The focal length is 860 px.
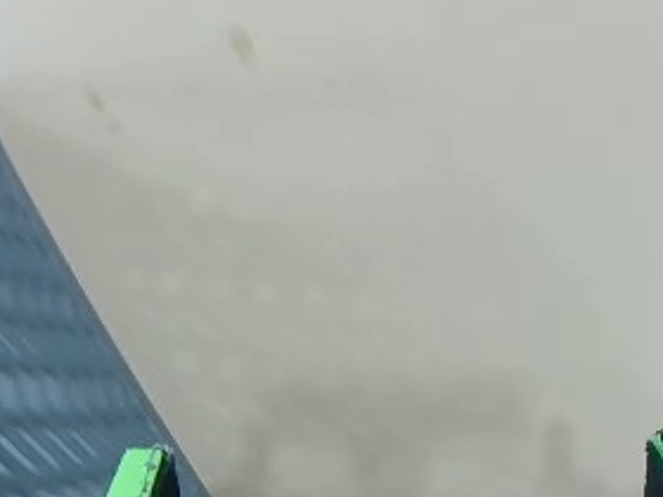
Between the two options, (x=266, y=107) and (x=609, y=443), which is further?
(x=266, y=107)

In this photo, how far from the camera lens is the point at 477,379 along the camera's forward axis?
266mm

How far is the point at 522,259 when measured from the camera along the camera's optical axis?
267 mm

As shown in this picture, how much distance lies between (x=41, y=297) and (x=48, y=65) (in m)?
0.102

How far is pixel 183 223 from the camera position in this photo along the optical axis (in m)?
0.296

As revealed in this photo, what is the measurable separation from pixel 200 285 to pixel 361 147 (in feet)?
0.236

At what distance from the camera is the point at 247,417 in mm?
284

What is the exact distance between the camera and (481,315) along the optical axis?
268 millimetres

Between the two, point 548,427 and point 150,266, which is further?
point 150,266

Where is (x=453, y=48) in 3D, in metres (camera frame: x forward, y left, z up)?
(0.279, -0.040, 0.067)

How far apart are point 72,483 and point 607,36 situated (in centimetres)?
21.2

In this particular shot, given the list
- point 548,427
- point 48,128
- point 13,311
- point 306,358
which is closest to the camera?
point 13,311

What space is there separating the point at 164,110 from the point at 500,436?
16.1cm

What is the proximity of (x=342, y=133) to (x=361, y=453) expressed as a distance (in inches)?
4.14

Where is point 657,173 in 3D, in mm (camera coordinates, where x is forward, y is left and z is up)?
(259, -103, 24)

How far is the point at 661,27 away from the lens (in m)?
0.262

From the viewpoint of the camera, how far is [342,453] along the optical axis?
0.275 meters

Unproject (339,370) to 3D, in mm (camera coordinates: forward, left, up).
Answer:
(277, -2, -40)

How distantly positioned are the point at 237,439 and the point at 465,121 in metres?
0.130

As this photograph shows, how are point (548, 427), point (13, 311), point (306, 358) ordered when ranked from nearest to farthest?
point (13, 311)
point (548, 427)
point (306, 358)

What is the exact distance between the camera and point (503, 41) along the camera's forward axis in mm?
275

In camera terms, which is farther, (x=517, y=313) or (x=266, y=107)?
(x=266, y=107)

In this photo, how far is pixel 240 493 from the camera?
0.924 ft
